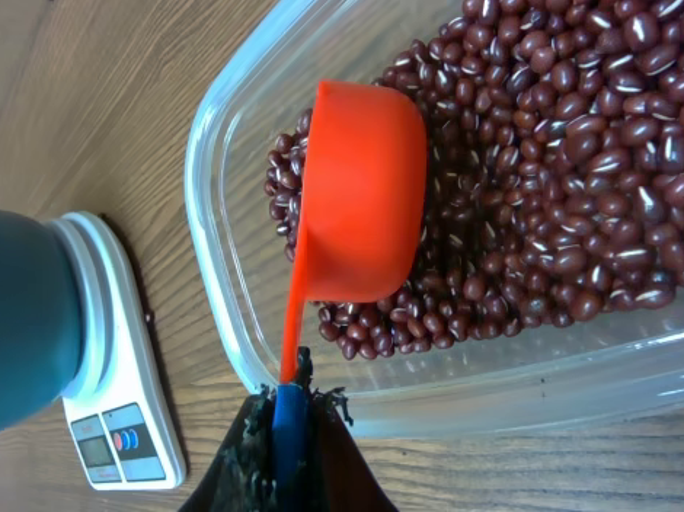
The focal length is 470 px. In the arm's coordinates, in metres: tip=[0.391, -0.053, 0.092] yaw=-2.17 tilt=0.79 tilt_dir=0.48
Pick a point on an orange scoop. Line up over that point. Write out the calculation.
Orange scoop: pixel (363, 189)
Where the gripper would land: (452, 347)
Error right in the image ≈ -0.004 m
Error up in the image ≈ 0.047 m
Image right, in the arm's axes = (cos(yaw), sin(yaw)) = (cos(-2.17), sin(-2.17)) = (-0.564, -0.826)
Image up, in the arm's axes = (-sin(yaw), cos(yaw)) = (0.826, -0.564)
Move = error right × image right + error up × image up = -0.004 × (-0.564, -0.826) + 0.047 × (0.826, -0.564) = (0.041, -0.023) m
Goal = tip + move = (0.391, -0.053) + (0.041, -0.023) = (0.432, -0.076) m
Distance to move = √(0.041² + (-0.023)²) = 0.047 m
Lined up before the move (within 0.02 m)? 0.047 ≥ 0.02, so no
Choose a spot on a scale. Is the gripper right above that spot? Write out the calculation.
Scale: pixel (124, 437)
Where the gripper would land: (452, 347)
Error right in the image ≈ -0.257 m
Error up in the image ≈ -0.126 m
Image right, in the arm's axes = (cos(yaw), sin(yaw)) = (cos(-2.17), sin(-2.17)) = (-0.564, -0.826)
Image up, in the arm's axes = (-sin(yaw), cos(yaw)) = (0.826, -0.564)
Move = error right × image right + error up × image up = -0.257 × (-0.564, -0.826) + (-0.126) × (0.826, -0.564) = (0.041, 0.283) m
Goal = tip + move = (0.391, -0.053) + (0.041, 0.283) = (0.432, 0.230) m
Distance to move = √(0.041² + 0.283²) = 0.286 m
Lined up (within 0.02 m)? 0.286 ≥ 0.02, so no
